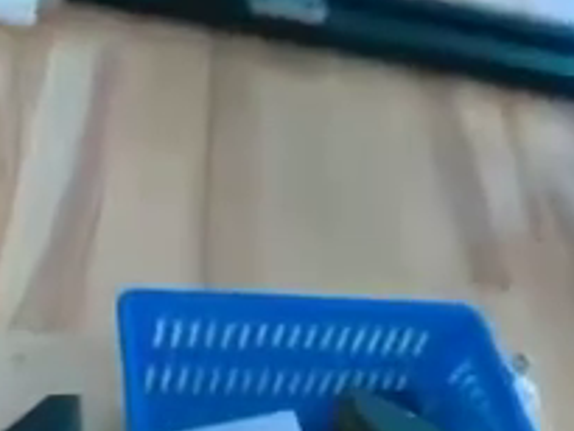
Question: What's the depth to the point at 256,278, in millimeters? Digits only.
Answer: 454

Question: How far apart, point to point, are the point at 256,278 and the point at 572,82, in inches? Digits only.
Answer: 12.6

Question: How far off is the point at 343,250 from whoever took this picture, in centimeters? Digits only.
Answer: 48.7

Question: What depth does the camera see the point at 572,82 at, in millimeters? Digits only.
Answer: 666

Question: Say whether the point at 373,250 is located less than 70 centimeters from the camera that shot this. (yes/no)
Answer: yes

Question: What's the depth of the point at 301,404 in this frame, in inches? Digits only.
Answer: 15.5

